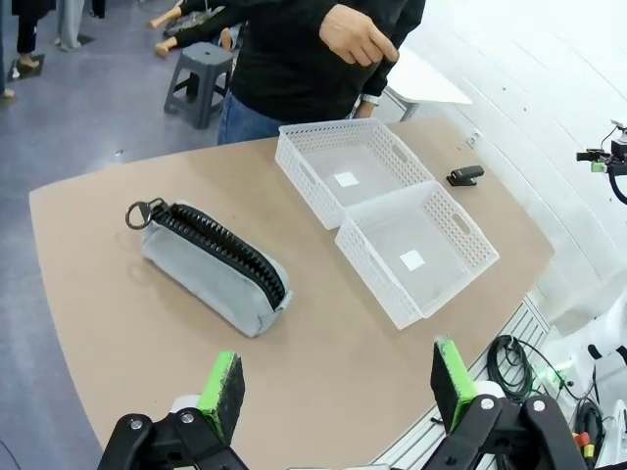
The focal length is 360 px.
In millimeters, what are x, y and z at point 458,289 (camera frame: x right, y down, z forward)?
(247, 85, 561)

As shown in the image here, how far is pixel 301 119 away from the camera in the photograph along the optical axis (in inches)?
32.86

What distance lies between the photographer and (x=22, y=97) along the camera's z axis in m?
1.640

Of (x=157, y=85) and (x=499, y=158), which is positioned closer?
(x=499, y=158)

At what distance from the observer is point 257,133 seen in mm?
856

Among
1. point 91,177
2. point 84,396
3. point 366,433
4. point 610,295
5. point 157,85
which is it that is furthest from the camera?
point 157,85

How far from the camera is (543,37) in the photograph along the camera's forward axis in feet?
4.550

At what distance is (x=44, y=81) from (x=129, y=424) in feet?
9.018

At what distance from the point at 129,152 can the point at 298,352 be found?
1.700 m

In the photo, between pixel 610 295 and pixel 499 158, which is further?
pixel 499 158

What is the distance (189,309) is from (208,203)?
0.194 m

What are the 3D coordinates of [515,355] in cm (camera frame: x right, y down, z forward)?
(53.6, 30.9, 79.5)

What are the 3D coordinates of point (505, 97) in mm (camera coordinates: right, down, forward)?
(1114, -821, 1732)

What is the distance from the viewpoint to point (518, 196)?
187.1cm

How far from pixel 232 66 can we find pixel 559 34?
185.7 centimetres

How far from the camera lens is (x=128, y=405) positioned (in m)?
0.352

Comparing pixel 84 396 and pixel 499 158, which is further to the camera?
pixel 499 158

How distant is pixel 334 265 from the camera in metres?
0.588

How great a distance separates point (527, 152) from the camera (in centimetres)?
173.2

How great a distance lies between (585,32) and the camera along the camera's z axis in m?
1.172

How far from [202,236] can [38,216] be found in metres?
0.295

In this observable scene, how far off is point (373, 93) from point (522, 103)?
1289 mm

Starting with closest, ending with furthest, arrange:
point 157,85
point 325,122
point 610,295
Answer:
point 325,122, point 610,295, point 157,85
